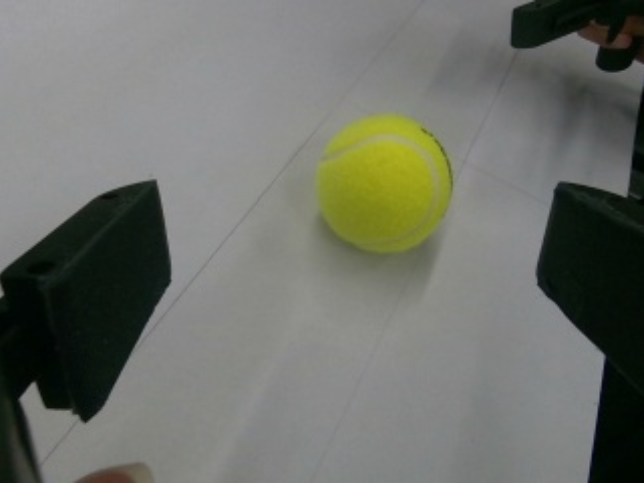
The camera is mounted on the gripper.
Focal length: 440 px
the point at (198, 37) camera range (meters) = 0.305
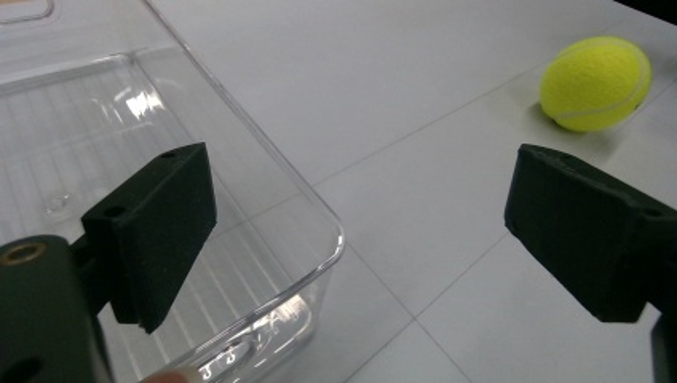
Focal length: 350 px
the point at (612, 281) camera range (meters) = 0.066
